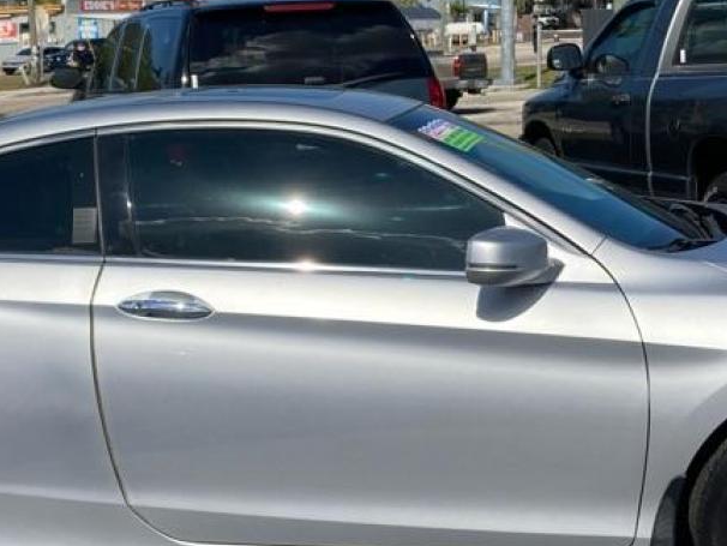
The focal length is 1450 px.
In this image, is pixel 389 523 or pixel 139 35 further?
pixel 139 35

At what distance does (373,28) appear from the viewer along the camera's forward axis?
8.50 m

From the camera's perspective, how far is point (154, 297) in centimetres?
408

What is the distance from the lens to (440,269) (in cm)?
408

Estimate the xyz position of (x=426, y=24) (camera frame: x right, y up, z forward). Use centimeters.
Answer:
(218, 862, 5027)

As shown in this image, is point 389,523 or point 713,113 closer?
point 389,523

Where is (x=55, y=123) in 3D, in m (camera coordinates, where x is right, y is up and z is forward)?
(-0.94, 0.46, 4.41)

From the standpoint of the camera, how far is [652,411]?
393cm

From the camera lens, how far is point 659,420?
393 centimetres

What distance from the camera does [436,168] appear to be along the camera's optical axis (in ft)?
13.8

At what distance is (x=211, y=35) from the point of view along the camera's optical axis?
822 centimetres

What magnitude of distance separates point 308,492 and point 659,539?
0.97 meters

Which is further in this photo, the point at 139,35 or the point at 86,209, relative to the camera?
the point at 139,35

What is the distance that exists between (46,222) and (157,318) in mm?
513

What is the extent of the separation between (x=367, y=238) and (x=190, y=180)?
56 cm

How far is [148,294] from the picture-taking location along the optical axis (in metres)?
4.09

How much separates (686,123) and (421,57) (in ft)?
5.17

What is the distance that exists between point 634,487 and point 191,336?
1.29m

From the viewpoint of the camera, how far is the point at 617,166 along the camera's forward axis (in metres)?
9.35

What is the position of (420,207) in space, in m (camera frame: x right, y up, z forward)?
(0.16, 0.19, 4.17)

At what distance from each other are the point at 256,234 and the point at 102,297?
0.47 meters
